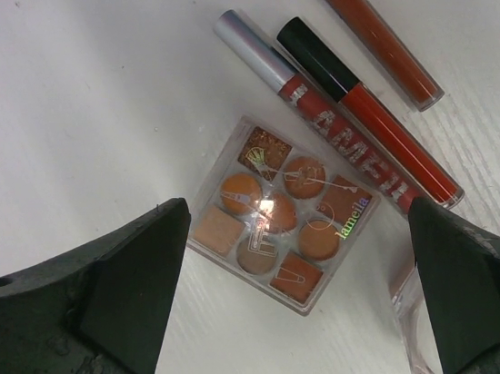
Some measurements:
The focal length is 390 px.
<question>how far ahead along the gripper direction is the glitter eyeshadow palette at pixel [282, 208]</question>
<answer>around 1.3 centimeters</answer>
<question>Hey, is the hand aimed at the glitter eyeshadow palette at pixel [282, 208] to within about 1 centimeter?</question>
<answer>nope</answer>
